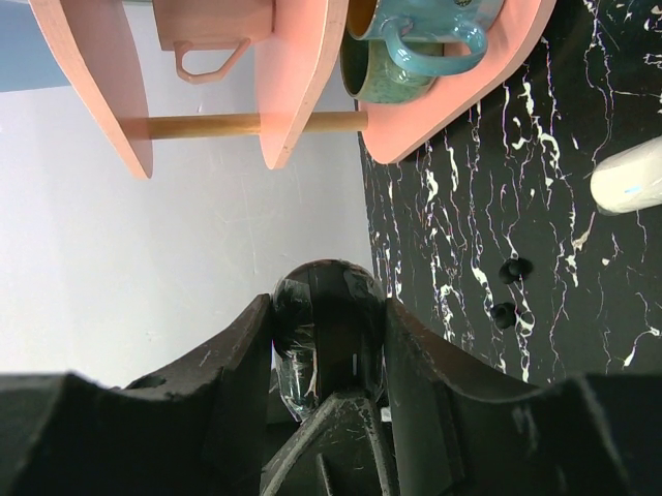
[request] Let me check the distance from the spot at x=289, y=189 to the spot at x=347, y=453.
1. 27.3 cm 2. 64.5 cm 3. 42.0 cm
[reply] 2
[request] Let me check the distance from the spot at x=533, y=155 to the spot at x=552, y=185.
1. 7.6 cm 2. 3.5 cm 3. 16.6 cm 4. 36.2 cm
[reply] 2
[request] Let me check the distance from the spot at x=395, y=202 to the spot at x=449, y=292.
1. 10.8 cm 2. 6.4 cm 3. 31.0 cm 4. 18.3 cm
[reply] 4
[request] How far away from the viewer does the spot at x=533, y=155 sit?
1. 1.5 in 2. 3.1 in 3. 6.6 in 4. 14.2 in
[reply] 4
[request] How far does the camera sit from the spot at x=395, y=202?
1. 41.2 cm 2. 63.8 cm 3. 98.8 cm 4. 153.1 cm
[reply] 2
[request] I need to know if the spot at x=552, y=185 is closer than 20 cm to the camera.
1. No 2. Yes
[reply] 1
